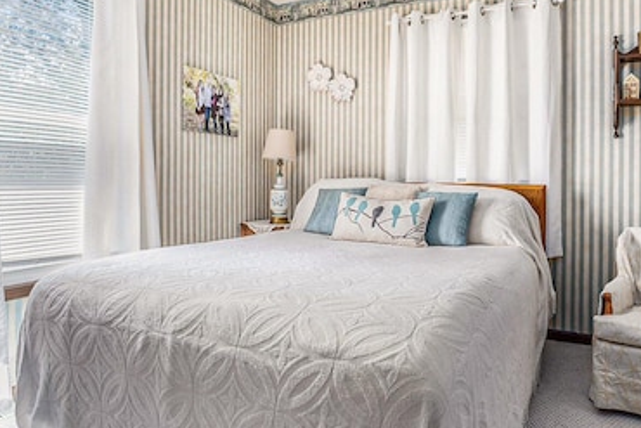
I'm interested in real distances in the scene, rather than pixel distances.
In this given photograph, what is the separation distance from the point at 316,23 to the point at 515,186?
2.12 meters

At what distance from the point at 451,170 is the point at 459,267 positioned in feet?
5.58

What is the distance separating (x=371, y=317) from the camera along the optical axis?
127cm

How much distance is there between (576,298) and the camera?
3.20m

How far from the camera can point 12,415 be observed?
8.04 ft

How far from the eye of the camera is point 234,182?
154 inches

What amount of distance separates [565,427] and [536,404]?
0.22m

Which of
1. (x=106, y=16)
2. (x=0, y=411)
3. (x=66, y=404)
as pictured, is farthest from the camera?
(x=106, y=16)

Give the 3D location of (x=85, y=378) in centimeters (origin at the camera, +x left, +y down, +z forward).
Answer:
(75, 52, 167)

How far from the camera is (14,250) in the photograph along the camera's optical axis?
8.35 ft

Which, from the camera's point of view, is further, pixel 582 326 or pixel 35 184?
pixel 582 326

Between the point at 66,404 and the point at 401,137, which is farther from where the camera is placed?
the point at 401,137

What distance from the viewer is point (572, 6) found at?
10.1 ft

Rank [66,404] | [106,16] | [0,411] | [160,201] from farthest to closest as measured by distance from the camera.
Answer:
[160,201], [106,16], [0,411], [66,404]

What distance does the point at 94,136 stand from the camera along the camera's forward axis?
271cm

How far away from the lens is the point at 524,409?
6.57 ft

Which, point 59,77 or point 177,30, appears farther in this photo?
point 177,30

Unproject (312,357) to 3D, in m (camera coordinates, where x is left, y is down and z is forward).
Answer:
(0.01, 0.35, 1.22)

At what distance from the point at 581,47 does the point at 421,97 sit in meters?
1.12

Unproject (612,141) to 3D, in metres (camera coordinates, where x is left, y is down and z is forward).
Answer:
(-1.92, -0.48, 3.04)

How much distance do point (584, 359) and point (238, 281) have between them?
2358mm

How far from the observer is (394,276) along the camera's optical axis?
1.73 m

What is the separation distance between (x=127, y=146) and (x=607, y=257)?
3066 mm
